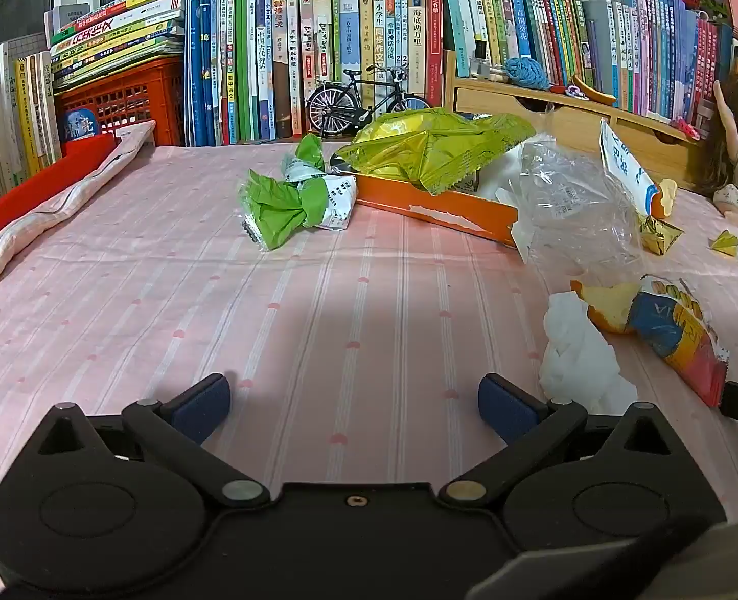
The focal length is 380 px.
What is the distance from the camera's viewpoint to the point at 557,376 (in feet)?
0.488

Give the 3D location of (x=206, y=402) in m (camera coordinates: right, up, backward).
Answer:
(-0.056, -0.036, -0.122)

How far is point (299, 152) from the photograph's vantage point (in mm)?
277

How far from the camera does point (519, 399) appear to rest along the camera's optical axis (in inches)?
4.41

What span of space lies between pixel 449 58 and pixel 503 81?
0.097 meters

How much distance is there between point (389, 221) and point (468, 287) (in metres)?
0.090

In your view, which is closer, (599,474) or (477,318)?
(599,474)

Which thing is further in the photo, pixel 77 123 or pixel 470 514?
pixel 77 123

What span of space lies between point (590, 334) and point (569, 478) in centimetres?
10.6

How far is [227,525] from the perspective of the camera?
0.050 metres

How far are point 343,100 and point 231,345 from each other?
0.414m

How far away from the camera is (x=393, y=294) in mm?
208

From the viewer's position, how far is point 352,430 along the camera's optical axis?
0.469ft

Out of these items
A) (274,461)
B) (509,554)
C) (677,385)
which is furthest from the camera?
(677,385)

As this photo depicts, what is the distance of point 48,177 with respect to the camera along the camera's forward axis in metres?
0.305

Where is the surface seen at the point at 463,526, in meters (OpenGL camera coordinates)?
(0.015, -0.036, -0.052)

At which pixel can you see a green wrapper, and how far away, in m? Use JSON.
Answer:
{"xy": [292, 200], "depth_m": 0.241}

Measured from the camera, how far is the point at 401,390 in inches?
6.25
